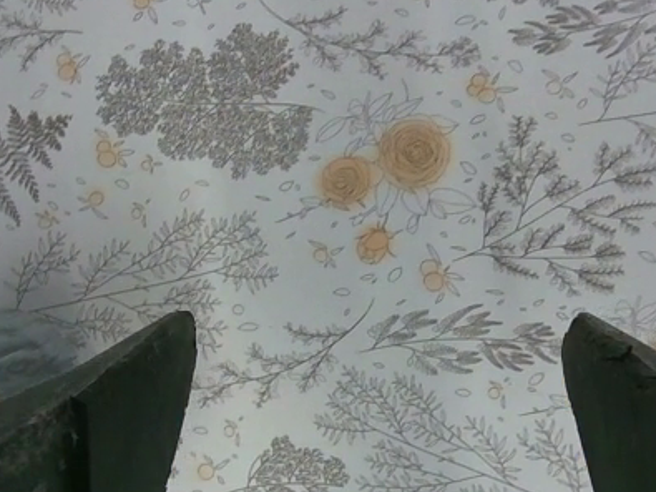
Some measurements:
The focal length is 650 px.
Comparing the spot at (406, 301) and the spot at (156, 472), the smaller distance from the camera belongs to the spot at (156, 472).
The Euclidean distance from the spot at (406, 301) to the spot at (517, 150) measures 4.0 inches.
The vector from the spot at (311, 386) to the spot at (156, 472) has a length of 9.2 inches.
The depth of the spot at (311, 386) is 14.1 inches.
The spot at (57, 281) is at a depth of 15.4 inches.
